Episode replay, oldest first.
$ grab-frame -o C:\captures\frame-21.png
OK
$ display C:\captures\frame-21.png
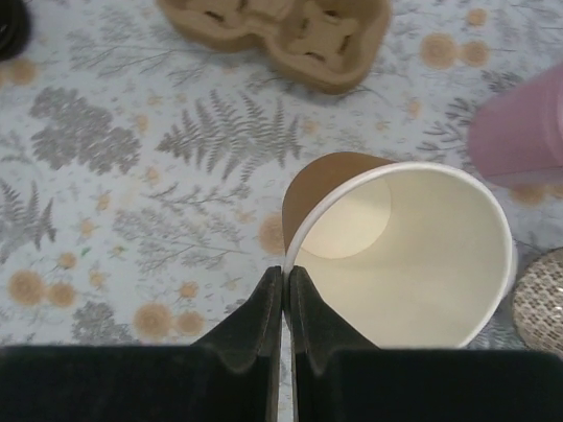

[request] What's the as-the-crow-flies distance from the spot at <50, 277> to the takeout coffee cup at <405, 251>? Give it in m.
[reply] Roughly 0.410 m
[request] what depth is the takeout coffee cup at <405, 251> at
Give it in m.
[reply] Roughly 0.212 m
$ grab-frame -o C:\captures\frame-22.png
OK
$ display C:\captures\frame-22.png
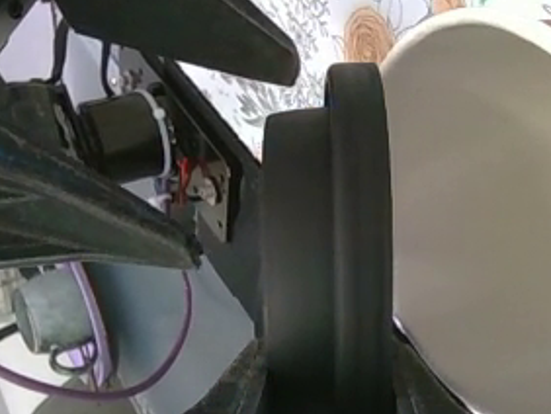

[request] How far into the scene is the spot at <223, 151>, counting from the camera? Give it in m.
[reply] Roughly 0.504 m
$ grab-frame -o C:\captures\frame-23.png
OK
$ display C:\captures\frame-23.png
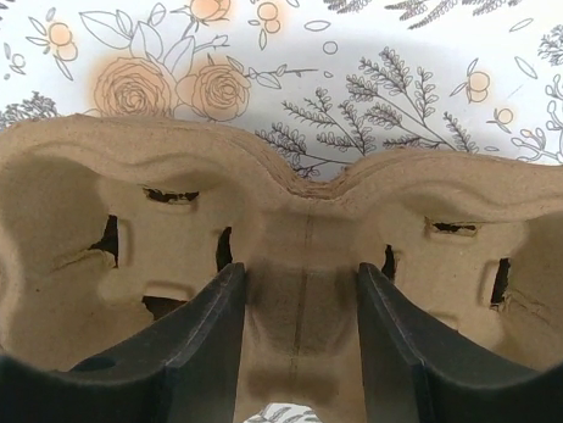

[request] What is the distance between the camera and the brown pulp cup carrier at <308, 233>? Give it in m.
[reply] Roughly 0.140 m
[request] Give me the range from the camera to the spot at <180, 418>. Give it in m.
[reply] Roughly 0.070 m
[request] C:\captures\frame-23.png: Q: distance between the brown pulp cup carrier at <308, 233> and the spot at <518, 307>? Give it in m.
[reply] Roughly 0.094 m
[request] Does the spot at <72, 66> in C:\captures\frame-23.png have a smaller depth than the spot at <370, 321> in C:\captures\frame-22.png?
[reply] No
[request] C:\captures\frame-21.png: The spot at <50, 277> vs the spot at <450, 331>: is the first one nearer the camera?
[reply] No
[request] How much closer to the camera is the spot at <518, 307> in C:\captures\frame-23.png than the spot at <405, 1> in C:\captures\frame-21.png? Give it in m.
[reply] 0.271 m
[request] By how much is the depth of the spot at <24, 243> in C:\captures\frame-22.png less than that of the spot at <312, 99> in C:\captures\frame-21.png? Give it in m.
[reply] 0.252 m
